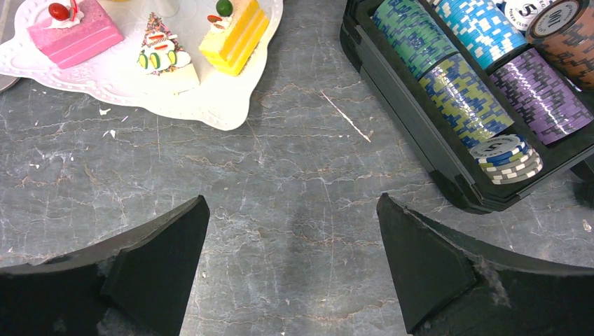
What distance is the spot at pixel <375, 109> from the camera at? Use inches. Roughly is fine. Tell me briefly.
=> 11 inches, roughly.
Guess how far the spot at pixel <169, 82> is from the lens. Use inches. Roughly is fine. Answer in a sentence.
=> It's 11 inches away.
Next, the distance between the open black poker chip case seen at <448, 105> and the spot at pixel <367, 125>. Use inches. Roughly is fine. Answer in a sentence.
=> My estimate is 3 inches.
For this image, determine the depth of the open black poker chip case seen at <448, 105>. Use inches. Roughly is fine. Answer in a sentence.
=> Its depth is about 9 inches.
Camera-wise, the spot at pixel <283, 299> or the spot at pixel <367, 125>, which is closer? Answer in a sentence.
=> The spot at pixel <283, 299> is closest.
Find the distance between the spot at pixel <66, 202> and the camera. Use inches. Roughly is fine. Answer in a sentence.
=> It's about 11 inches away.
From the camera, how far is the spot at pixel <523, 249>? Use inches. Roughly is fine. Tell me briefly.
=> Depth: 10 inches.
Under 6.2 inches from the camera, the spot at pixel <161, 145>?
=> No.
